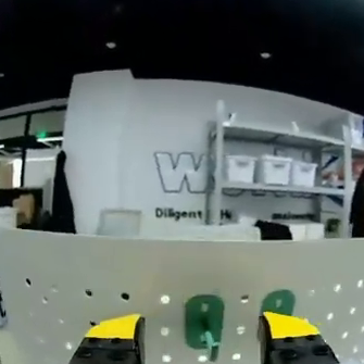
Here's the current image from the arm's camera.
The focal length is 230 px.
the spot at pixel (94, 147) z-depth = 8 ft
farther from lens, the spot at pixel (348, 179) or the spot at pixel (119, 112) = the spot at pixel (119, 112)
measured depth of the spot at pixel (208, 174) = 9 ft
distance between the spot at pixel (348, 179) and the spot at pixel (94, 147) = 9 ft
